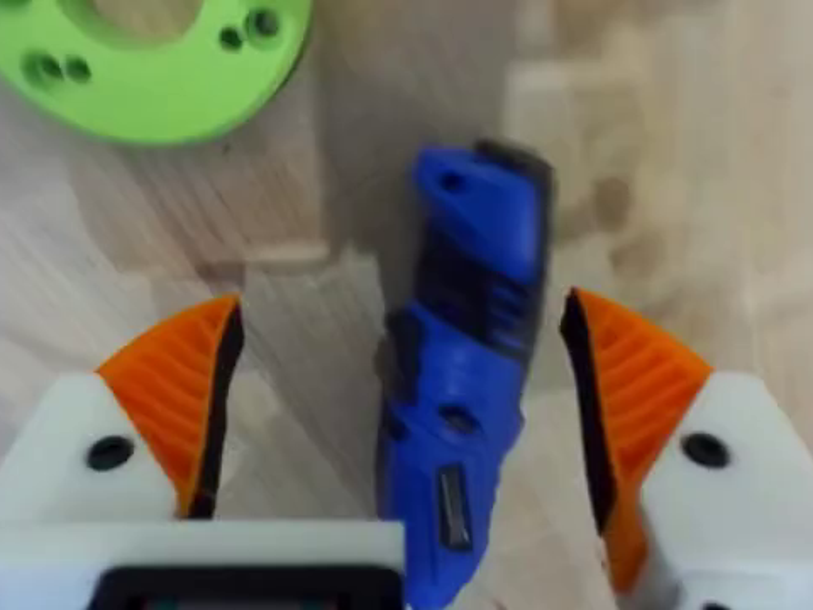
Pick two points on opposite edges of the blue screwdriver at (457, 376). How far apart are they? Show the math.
Real span: about 4.8 cm
Edges: (391, 366), (523, 387)
Span in pixels = sqrt((523 - 391)^2 + (387 - 366)^2) = 134 px
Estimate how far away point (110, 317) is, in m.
0.223
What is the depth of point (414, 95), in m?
0.193
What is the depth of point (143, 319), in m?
0.225
